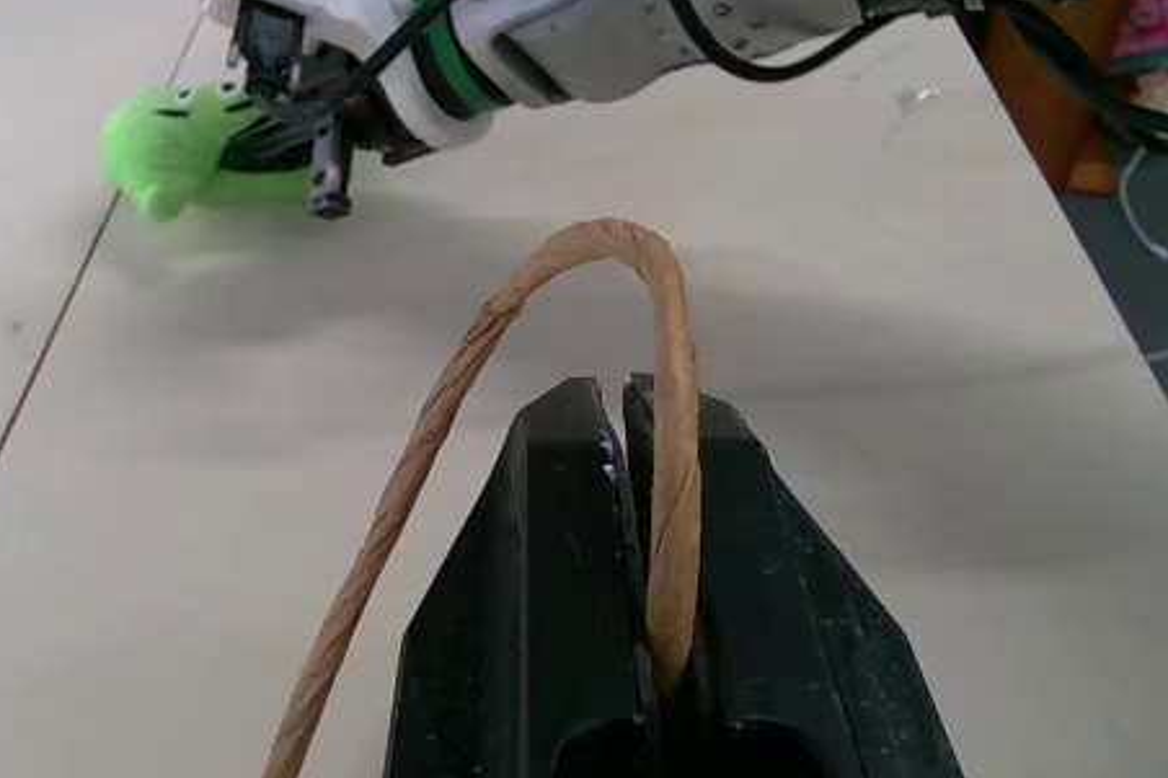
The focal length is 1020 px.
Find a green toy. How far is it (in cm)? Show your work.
Pixel: (174, 140)
Edge pixels: (196, 85), (210, 206)
Size in the image = √((210 - 196)² + (206 - 85)²) = 122 px
Real size ≈ 4.6 cm
Depth = focal length × real size / size in the image = 1020 × 4.6 / 122 = 38.5 cm
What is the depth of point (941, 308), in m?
0.355
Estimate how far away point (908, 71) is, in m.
0.463
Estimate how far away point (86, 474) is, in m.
0.333
